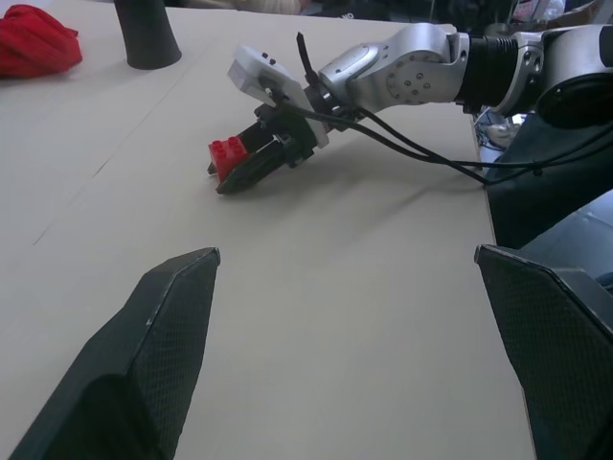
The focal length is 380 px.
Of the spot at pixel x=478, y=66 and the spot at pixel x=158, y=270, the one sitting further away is the spot at pixel x=478, y=66.
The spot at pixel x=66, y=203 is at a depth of 36.2 cm.
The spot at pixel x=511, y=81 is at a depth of 31.5 cm.
